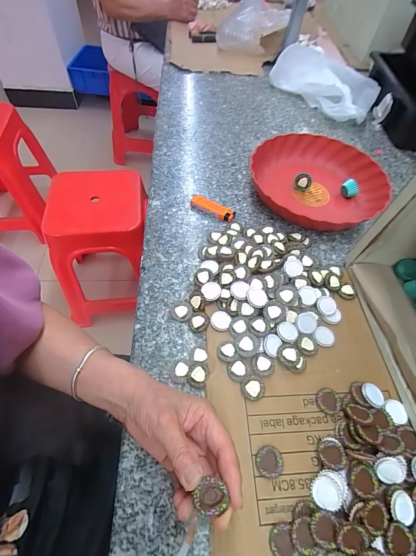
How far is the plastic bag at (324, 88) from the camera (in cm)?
72.2
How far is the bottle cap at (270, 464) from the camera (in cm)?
29.3
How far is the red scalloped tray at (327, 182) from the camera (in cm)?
52.6
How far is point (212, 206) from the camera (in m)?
0.491
